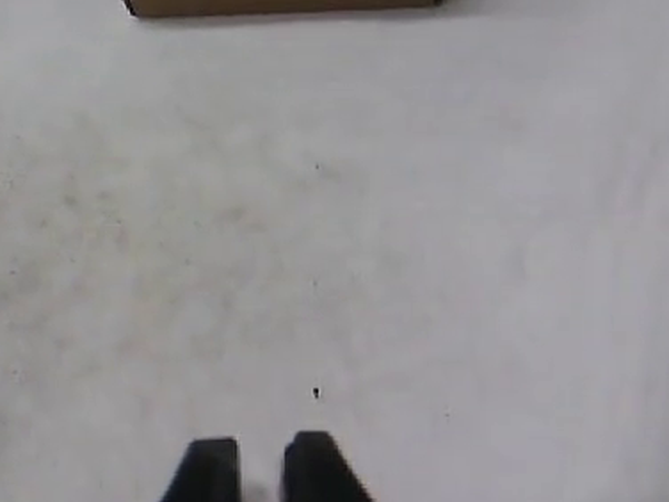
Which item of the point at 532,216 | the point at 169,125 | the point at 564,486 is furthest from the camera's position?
the point at 169,125

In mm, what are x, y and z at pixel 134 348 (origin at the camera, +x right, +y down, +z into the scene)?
(-70, 34, 301)

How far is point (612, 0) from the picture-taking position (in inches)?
13.98

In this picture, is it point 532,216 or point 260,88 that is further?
point 260,88

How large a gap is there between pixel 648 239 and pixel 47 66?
11.04 inches

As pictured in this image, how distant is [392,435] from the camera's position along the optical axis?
0.866 feet

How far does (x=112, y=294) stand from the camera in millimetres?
318

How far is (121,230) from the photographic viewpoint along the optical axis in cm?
33.7

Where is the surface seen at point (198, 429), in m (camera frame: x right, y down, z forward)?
(-0.044, 0.058, 0.278)

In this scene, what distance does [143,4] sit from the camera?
0.405 meters

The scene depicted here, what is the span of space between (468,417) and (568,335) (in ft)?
0.131

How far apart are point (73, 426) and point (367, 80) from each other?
17.8cm

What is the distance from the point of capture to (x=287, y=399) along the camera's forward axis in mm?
278

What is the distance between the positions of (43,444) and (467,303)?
5.82 inches

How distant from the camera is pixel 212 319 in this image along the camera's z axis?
0.302 m

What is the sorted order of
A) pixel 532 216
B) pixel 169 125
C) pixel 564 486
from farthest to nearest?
pixel 169 125
pixel 532 216
pixel 564 486

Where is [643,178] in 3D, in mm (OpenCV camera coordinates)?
(101, -24, 301)

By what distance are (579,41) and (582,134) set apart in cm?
4.8

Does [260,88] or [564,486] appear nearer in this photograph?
[564,486]

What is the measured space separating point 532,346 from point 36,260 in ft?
0.625

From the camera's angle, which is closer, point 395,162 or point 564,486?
point 564,486

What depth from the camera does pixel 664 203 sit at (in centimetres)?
29.3

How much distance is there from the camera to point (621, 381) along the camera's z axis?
0.852 ft
